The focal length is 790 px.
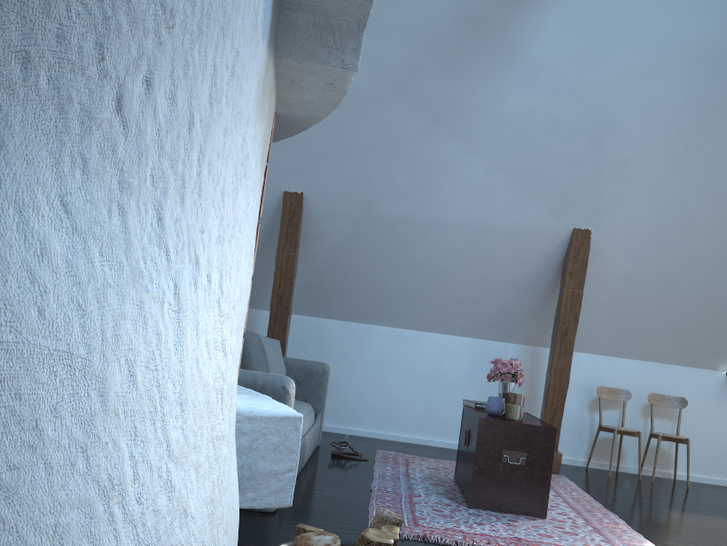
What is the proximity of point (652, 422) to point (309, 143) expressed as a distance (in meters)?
3.59

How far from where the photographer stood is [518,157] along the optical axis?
5.67m

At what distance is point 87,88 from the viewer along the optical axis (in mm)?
924

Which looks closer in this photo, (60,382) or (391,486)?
(60,382)

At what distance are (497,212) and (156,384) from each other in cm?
517

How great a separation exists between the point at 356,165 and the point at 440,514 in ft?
9.24

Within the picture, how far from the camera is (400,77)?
17.8ft

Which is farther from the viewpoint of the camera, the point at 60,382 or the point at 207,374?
the point at 207,374

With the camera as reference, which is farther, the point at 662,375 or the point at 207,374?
the point at 662,375

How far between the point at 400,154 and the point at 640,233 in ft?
6.28

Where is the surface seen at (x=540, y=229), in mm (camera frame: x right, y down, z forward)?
(1350, -331, 5997)

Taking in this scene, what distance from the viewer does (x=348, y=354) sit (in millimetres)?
6713

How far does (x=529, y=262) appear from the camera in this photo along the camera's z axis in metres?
6.18

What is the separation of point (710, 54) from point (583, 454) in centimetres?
331

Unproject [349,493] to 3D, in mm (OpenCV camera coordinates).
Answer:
(-74, 1179, 4184)

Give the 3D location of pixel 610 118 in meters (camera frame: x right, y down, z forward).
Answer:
(1.70, -1.06, 5.43)

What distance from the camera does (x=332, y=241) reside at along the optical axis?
247 inches

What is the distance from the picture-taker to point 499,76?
5.34 m

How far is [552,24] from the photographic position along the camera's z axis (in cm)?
511

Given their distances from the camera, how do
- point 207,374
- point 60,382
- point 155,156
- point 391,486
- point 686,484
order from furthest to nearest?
1. point 686,484
2. point 391,486
3. point 207,374
4. point 155,156
5. point 60,382

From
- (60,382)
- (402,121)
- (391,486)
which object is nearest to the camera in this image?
(60,382)

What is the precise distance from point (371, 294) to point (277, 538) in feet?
11.7

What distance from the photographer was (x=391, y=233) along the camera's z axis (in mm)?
6168
